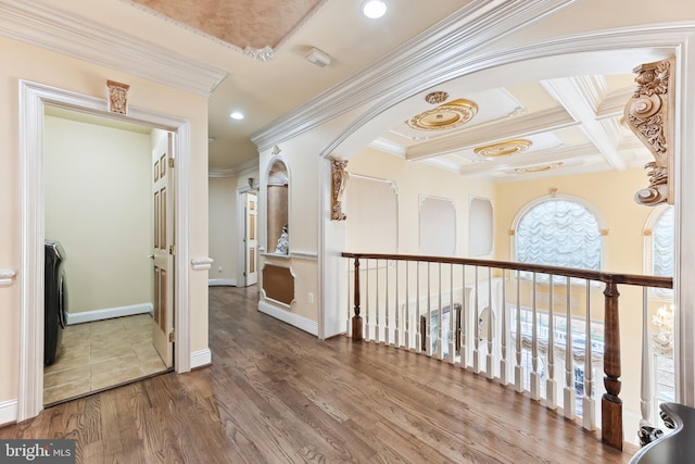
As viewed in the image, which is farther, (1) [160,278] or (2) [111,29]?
(1) [160,278]

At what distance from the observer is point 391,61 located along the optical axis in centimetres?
233

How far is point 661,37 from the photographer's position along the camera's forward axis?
51.3 inches

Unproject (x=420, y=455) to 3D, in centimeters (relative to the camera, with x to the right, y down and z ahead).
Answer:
(39, 118, 151)

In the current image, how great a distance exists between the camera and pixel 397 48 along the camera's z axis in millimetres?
2227

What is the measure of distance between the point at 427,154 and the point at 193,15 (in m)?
3.55

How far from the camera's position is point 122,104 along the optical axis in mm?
2098

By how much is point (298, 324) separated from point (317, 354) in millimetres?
805

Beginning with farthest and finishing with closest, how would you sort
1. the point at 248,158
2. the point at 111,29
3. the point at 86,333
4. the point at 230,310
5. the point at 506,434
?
the point at 248,158 > the point at 230,310 > the point at 86,333 > the point at 111,29 > the point at 506,434

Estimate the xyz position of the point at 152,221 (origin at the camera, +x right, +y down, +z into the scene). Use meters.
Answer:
(-2.43, -0.14, 3.57)

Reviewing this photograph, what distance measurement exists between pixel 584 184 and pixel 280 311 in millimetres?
6633

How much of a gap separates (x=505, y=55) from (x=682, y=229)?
1.28m

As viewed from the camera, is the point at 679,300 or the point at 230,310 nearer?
the point at 679,300

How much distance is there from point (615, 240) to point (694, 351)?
5864mm

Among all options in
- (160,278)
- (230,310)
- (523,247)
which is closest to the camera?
(160,278)

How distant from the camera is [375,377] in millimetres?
2340

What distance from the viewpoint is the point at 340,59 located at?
2383 millimetres

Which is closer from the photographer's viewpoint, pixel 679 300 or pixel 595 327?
pixel 679 300

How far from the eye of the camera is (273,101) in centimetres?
314

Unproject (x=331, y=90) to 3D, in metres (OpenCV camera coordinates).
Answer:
(-0.16, -1.41, 2.86)

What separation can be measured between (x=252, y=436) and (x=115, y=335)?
8.79ft

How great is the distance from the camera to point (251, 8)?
183cm

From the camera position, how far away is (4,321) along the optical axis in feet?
5.79
